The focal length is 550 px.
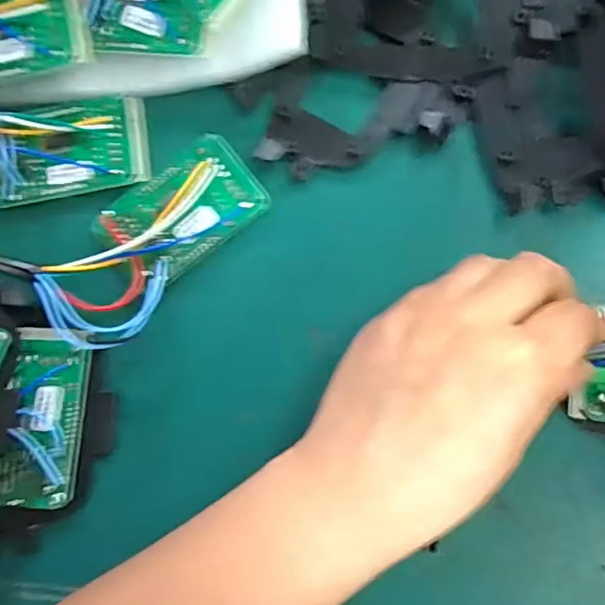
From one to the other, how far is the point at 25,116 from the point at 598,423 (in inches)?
11.93

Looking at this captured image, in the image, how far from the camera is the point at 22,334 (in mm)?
262

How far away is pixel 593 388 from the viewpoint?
22.9cm

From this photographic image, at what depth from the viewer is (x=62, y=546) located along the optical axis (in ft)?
0.842

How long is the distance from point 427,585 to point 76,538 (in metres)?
0.162

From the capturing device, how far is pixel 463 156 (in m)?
0.265

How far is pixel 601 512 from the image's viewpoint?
8.91 inches

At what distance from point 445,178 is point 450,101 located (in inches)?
1.50

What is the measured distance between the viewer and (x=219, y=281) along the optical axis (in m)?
0.268

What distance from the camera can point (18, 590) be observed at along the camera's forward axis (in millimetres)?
256

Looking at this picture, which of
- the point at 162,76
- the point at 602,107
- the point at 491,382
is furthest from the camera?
the point at 162,76

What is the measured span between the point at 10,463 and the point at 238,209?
0.157 metres

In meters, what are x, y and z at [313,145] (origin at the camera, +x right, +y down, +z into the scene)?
(0.006, -0.076, 0.273)

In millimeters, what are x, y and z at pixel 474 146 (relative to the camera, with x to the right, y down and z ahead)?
(83, -75, 265)

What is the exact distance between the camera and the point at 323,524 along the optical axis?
18.0 centimetres

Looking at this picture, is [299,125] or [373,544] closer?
[373,544]

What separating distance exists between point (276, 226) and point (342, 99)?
72 mm

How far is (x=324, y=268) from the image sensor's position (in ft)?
0.880

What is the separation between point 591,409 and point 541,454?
0.095 ft

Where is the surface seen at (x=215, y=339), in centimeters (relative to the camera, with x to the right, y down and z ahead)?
(-4.1, 1.8, 26.5)

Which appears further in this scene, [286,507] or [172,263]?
[172,263]

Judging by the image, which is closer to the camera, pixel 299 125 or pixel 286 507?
pixel 286 507

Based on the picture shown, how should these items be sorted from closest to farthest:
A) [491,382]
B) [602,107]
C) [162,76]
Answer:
[491,382]
[602,107]
[162,76]
